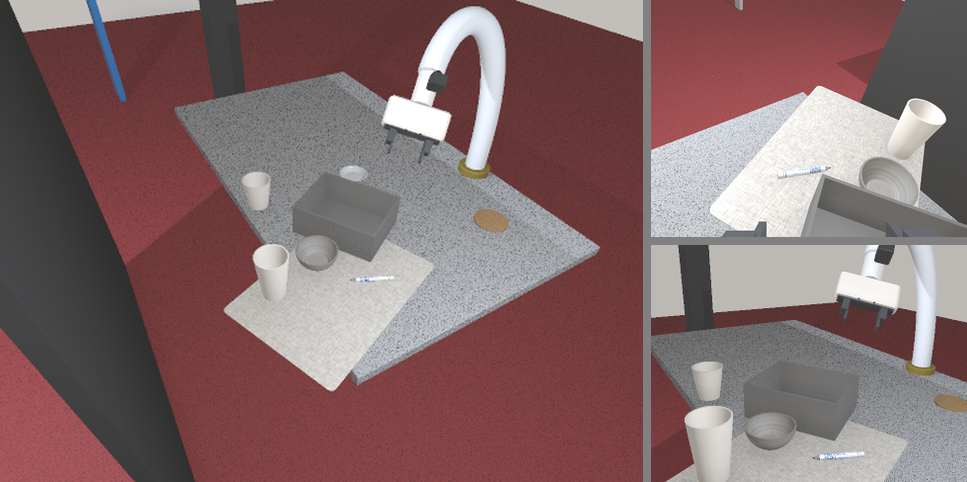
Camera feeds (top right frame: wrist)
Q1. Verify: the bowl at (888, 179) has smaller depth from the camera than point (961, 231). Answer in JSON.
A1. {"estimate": false}

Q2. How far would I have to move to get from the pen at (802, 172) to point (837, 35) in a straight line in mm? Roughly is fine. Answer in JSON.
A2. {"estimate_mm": 2454}

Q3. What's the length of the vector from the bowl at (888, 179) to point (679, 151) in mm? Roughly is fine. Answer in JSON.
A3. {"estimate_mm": 361}

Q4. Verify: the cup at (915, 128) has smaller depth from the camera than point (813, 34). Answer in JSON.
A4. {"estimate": true}

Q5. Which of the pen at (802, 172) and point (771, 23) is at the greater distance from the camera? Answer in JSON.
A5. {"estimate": "point (771, 23)"}

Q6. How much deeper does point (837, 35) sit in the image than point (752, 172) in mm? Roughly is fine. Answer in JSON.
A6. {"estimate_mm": 2223}

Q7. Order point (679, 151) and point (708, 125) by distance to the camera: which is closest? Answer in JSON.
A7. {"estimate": "point (679, 151)"}

